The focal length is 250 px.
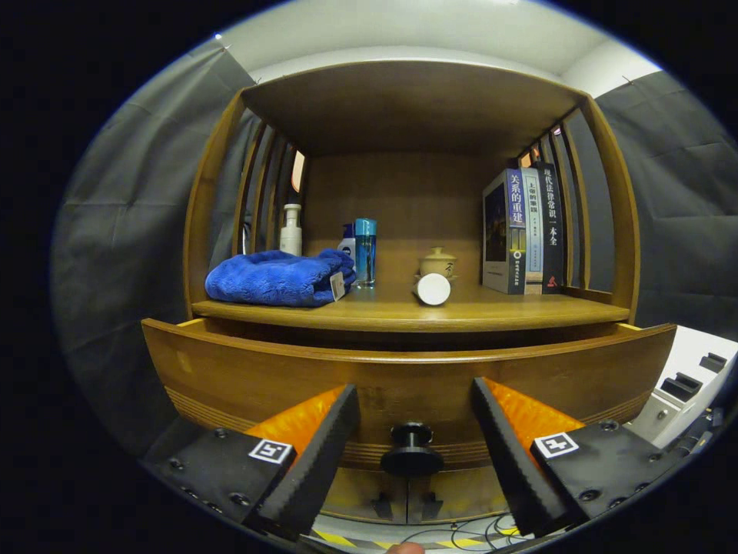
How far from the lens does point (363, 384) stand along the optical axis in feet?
0.495

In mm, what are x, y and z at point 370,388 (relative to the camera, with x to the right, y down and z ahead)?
(-1, 83, 150)

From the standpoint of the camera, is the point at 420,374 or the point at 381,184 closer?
the point at 420,374

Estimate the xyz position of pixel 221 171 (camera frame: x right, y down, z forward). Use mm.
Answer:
(-232, -183, 302)

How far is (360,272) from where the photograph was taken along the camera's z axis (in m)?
0.484

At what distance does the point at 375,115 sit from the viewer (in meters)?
0.405

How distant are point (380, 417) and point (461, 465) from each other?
8.9 centimetres

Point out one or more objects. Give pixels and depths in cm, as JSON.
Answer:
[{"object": "small white jar", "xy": [433, 289], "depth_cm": 28.0}, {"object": "blue towel", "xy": [276, 278], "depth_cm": 26.8}, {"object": "drawer", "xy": [407, 377], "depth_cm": 14.7}, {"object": "bench", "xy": [407, 312], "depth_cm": 25.1}]

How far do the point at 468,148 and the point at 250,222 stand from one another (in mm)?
529

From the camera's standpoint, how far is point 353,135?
19.72 inches

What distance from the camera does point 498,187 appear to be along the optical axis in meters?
0.404

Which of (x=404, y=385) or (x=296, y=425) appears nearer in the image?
(x=296, y=425)

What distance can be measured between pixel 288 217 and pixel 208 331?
32.1 centimetres

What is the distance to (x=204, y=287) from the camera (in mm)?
292

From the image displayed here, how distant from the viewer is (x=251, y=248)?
40.8cm

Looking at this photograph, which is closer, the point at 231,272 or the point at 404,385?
the point at 404,385

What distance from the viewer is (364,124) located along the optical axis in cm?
44.4

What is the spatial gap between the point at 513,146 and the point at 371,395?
645 mm
